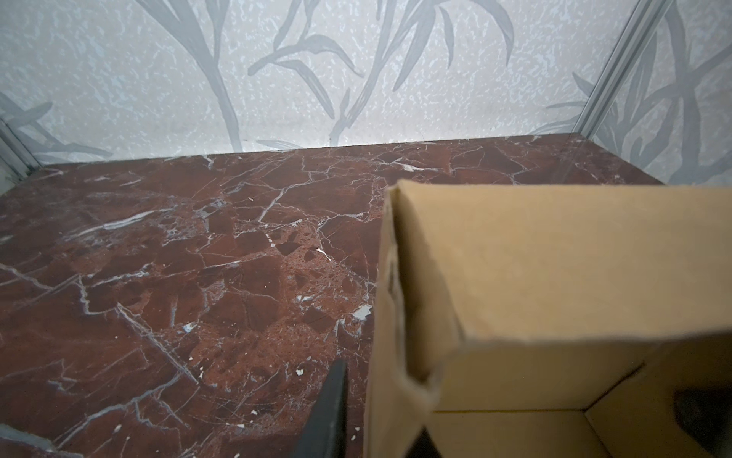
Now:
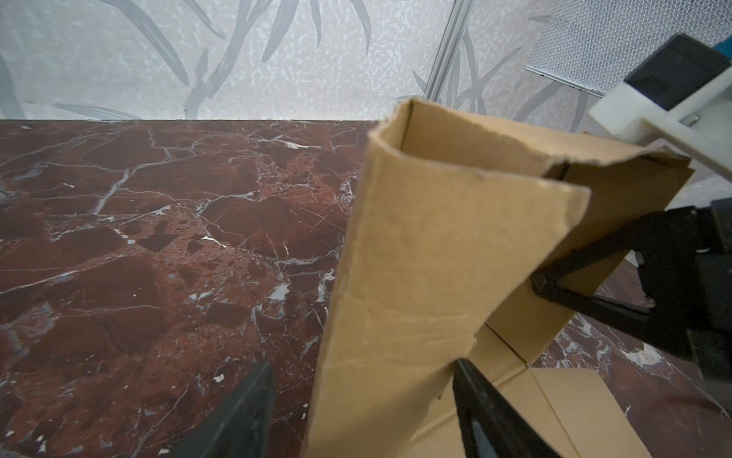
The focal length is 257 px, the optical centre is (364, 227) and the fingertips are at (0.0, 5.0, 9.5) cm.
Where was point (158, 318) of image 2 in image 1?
[274, 308]
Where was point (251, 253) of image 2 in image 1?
[348, 270]
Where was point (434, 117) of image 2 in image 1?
[408, 211]
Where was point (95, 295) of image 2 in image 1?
[246, 280]
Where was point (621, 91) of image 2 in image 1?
out of view
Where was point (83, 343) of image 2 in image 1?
[232, 313]
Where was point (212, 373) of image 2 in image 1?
[296, 365]
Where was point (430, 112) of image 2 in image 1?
[406, 205]
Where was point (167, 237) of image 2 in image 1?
[294, 245]
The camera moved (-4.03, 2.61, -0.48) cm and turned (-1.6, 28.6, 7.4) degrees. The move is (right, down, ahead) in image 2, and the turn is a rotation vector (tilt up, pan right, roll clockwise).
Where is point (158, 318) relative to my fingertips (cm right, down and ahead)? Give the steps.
In image 1: (274, 308)
Lens distortion: small
Without the rotation = (274, 308) rotated by (1.6, -28.6, -7.4) degrees = (101, 355)
Parallax in x = 101 − 158 = -57 px
Pixels from centre = 101 − 364 = -263 px
Depth = (focal length × move right − pixels from centre × move ahead) / parallax = (257 × (-4.03) − (-263) × (-0.48)) / (-57) = (-1035.71 − 126.24) / (-57) = -1161.95 / (-57) = 20.4 cm
Right of the camera ≈ -16.4 cm
Down from the camera ≈ 6.8 cm
From the fingertips = (right, down, depth) − fingertips = (-16.4, 6.8, 20.4) − (0.0, 5.0, 9.5) = (-16.4, 1.8, 10.9) cm
Would the fingertips close on that exact spot? no
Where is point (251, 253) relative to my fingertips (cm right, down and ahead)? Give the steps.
In image 1: (348, 270)
Lens distortion: small
Without the rotation = (348, 270) rotated by (1.6, -28.6, -7.4) degrees = (210, 281)
Parallax in x = 210 − 251 = -41 px
Pixels from centre = 210 − 364 = -154 px
Depth = (focal length × move right − pixels from centre × move ahead) / parallax = (257 × (-4.03) − (-154) × (-0.48)) / (-41) = (-1035.71 − 73.92) / (-41) = -1109.63 / (-41) = 27.1 cm
Right of the camera = (x − centre x) × depth / focal length = (251 − 364) × 27.1 / 257 = -11.9 cm
Down from the camera = (y − centre y) × depth / focal length = (253 − 227) × 27.1 / 257 = 2.7 cm
From the fingertips = (right, down, depth) − fingertips = (-11.9, 2.7, 27.1) − (0.0, 5.0, 9.5) = (-11.9, -2.3, 17.6) cm
Would the fingertips close on that exact spot? no
